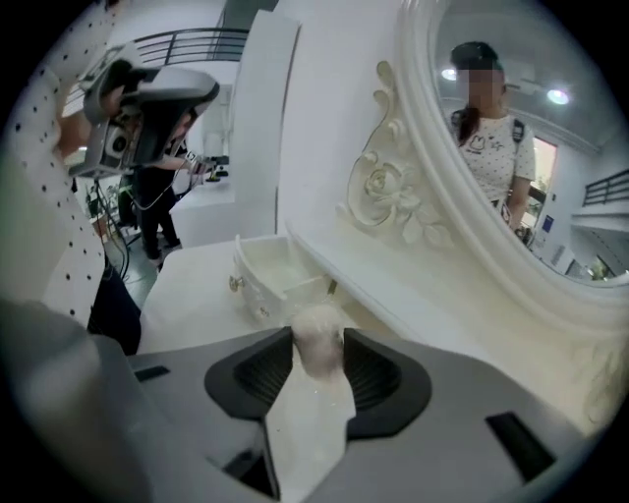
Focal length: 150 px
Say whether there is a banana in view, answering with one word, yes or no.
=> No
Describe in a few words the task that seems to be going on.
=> Handling an item by an open drawer
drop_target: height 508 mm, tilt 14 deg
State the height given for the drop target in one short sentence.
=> The drop target's height is 508 mm.
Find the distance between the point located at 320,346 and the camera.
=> 9.9 cm
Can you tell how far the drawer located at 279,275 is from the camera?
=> 28.2 cm
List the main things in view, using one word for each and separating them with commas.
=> mirror, drawer, table, gripper, person, railing
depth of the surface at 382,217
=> 23.7 cm
